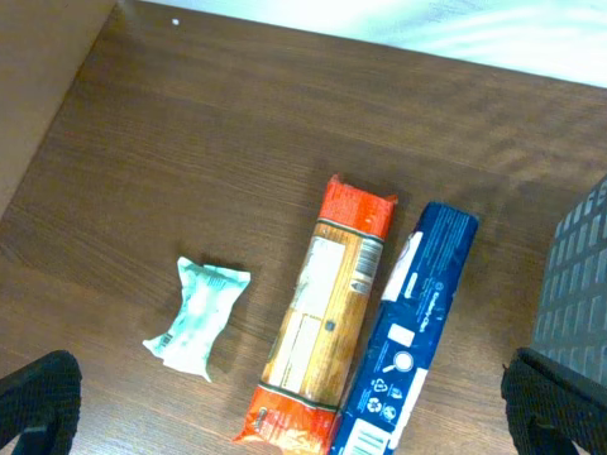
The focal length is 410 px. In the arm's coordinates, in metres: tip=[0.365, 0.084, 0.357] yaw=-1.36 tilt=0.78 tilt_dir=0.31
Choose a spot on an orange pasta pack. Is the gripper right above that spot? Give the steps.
Orange pasta pack: at (300, 389)
Spot straight below the gripper: (339, 365)
Offset right in the image ≈ -0.040 m
Offset up in the image ≈ -0.023 m
Image right, in the arm's axes = (cos(yaw), sin(yaw)) = (cos(-1.36), sin(-1.36)) = (0.209, -0.978)
Image up, in the arm's axes = (-sin(yaw), cos(yaw)) = (0.978, 0.209)
Move = offset right × image right + offset up × image up = -0.040 × (0.209, -0.978) + (-0.023) × (0.978, 0.209) = (-0.031, 0.034) m
Target = tip + move = (0.365, 0.084) + (-0.031, 0.034) = (0.334, 0.118) m
Distance to move = √((-0.031)² + 0.034²) = 0.046 m
Lined up (within 0.02 m)? 0.046 ≥ 0.02, so no
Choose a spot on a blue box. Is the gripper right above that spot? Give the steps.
Blue box: at (424, 279)
Spot straight below the gripper: (339, 365)
Offset right in the image ≈ 0.082 m
Offset up in the image ≈ 0.078 m
Image right, in the arm's axes = (cos(yaw), sin(yaw)) = (cos(-1.36), sin(-1.36)) = (0.209, -0.978)
Image up, in the arm's axes = (-sin(yaw), cos(yaw)) = (0.978, 0.209)
Move = offset right × image right + offset up × image up = 0.082 × (0.209, -0.978) + 0.078 × (0.978, 0.209) = (0.093, -0.064) m
Target = tip + move = (0.365, 0.084) + (0.093, -0.064) = (0.458, 0.020) m
Distance to move = √(0.093² + (-0.064)²) = 0.113 m
Lined up (within 0.02 m)? 0.113 ≥ 0.02, so no
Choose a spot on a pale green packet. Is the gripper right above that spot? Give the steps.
Pale green packet: at (213, 285)
Spot straight below the gripper: (339, 365)
Offset right in the image ≈ -0.137 m
Offset up in the image ≈ 0.082 m
Image right, in the arm's axes = (cos(yaw), sin(yaw)) = (cos(-1.36), sin(-1.36)) = (0.209, -0.978)
Image up, in the arm's axes = (-sin(yaw), cos(yaw)) = (0.978, 0.209)
Move = offset right × image right + offset up × image up = -0.137 × (0.209, -0.978) + 0.082 × (0.978, 0.209) = (0.052, 0.151) m
Target = tip + move = (0.365, 0.084) + (0.052, 0.151) = (0.417, 0.235) m
Distance to move = √(0.052² + 0.151²) = 0.160 m
Lined up (within 0.02 m)? 0.160 ≥ 0.02, so no
